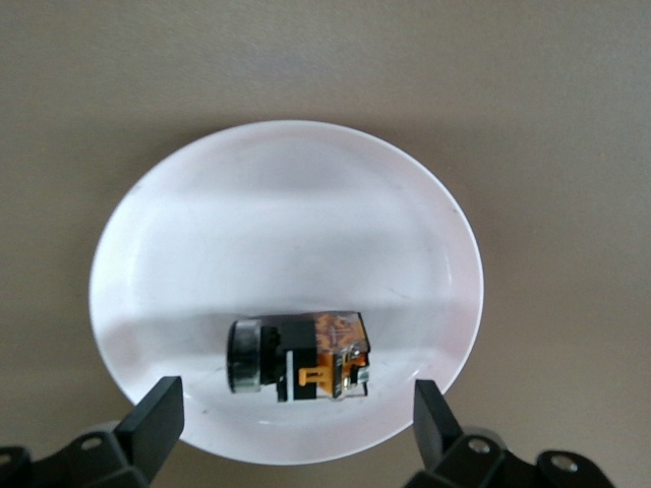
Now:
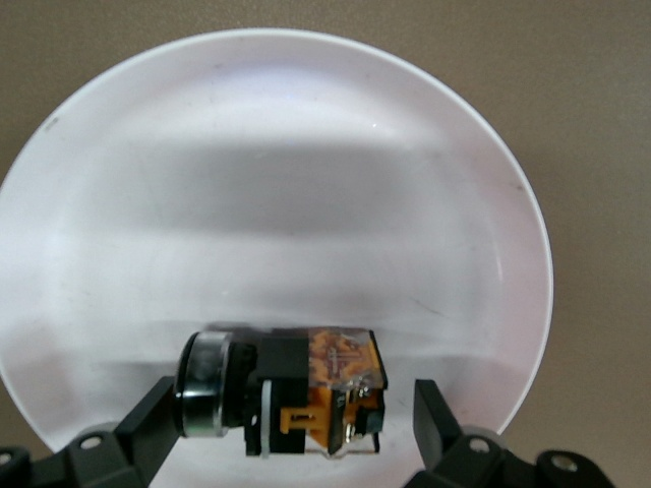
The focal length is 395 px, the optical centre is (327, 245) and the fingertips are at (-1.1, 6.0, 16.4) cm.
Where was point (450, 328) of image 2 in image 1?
[415, 306]
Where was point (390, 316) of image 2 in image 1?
[371, 300]
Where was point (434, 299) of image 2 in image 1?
[403, 287]
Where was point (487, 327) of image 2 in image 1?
[442, 304]
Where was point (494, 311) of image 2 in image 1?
[446, 293]
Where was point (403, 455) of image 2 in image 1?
[386, 399]
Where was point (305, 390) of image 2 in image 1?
[315, 355]
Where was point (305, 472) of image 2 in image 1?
[318, 411]
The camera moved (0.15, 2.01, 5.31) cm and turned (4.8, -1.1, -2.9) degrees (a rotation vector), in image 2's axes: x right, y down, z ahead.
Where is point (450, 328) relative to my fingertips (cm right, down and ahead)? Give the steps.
In image 1: (415, 306)
Lens distortion: small
Without the rotation = (415, 306) rotated by (-4.8, 1.1, 2.9) degrees = (420, 345)
Disparity in x = 420 - 450 = -30 px
Pixels from centre = 420 - 327 = 93 px
Depth = (focal length × move right - pixels from centre × move ahead) / disparity = (395 × 0.15 - 93 × 5.31) / (-30) = (59.25 - 493.83) / (-30) = -434.58 / (-30) = 14.5 cm
Right of the camera = (x - centre x) × depth / focal length = (450 - 327) × 14.5 / 395 = 4.5 cm
Down from the camera = (y - centre y) × depth / focal length = (328 - 245) × 14.5 / 395 = 3.0 cm
Offset = (right, down, depth) - fingertips = (4.5, 3.0, 14.5) - (-1.1, 6.0, 16.4) = (5.6, -3.0, -1.9) cm
Between the fingers? no
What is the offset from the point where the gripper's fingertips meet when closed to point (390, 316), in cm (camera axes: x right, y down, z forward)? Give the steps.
In image 1: (371, 300)
Lens distortion: small
Without the rotation = (371, 300) rotated by (-4.8, 1.1, 2.9) degrees = (376, 337)
Disparity in y = 337 - 316 = 21 px
Pixels from centre = 337 - 245 = 92 px
Depth = (focal length × move down - pixels from centre × move ahead) / disparity = (395 × 2.01 - 92 × 5.31) / 21 = (793.95 - 488.52) / 21 = 305.43 / 21 = 14.5 cm
Right of the camera = (x - centre x) × depth / focal length = (390 - 327) × 14.5 / 395 = 2.3 cm
Down from the camera = (y - centre y) × depth / focal length = (316 - 245) × 14.5 / 395 = 2.6 cm
Offset = (right, down, depth) - fingertips = (2.3, 2.6, 14.5) - (-1.1, 6.0, 16.4) = (3.4, -3.4, -1.9) cm
Between the fingers? no
